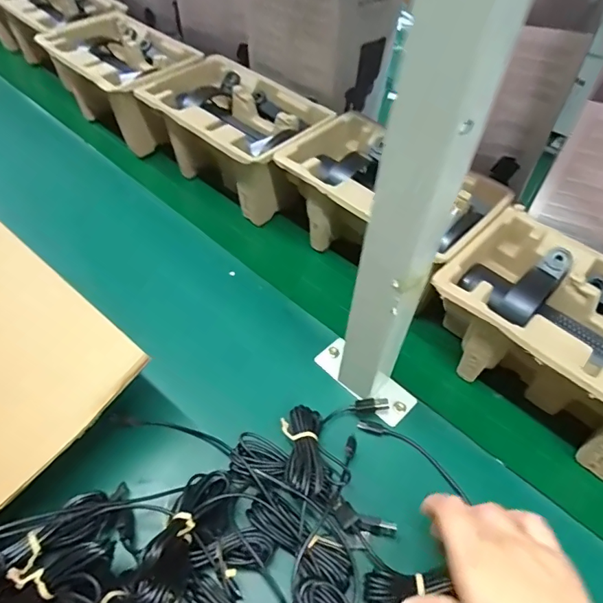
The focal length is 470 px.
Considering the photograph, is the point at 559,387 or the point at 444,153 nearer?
the point at 444,153

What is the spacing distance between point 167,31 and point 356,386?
72.9 centimetres

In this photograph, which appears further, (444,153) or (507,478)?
(507,478)

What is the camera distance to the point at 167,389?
0.492m

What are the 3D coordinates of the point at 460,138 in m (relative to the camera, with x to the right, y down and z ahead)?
(0.078, -0.080, 0.230)

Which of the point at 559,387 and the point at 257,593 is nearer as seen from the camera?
the point at 257,593

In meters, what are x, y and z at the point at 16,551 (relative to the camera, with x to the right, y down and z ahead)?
(-0.200, 0.176, 0.327)

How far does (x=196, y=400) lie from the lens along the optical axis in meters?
0.505

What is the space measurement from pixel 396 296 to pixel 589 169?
0.247 metres

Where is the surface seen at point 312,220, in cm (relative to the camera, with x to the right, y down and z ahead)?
(1.2, -9.2, 53.1)

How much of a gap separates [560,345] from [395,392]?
14.5cm

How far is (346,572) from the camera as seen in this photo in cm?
33.8

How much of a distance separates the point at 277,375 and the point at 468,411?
8.27 inches

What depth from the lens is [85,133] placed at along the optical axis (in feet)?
2.496

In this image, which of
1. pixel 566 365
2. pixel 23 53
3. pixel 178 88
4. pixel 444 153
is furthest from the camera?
pixel 23 53

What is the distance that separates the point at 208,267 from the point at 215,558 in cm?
31.4

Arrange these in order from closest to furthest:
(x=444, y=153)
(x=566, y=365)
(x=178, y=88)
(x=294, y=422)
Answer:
(x=444, y=153) < (x=566, y=365) < (x=294, y=422) < (x=178, y=88)

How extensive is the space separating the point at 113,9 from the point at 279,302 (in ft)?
1.907

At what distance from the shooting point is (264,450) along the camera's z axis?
394 mm

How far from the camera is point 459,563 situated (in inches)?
10.80

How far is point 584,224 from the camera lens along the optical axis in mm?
451

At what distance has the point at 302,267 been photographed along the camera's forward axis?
574mm

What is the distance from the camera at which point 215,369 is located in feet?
1.716
